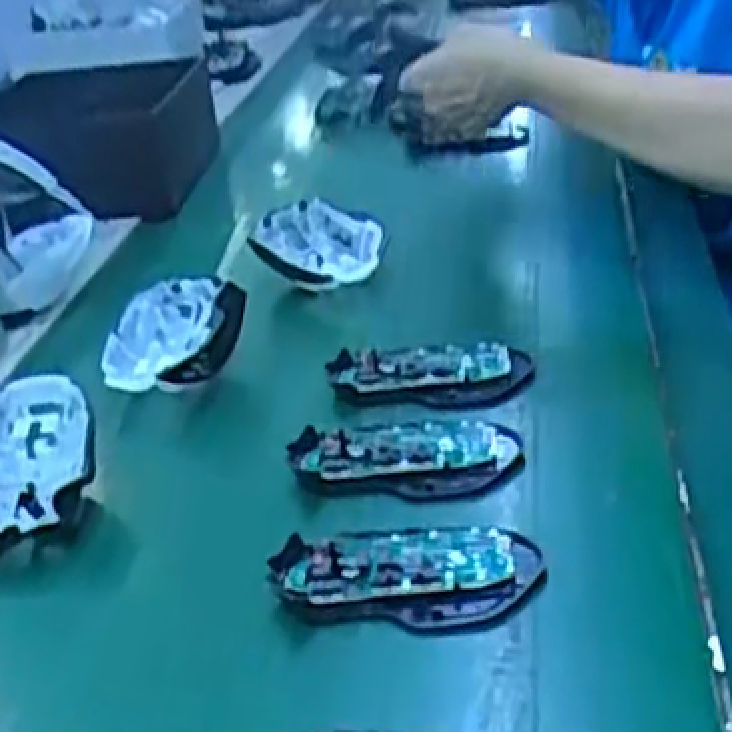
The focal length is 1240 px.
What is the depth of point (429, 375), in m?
0.710
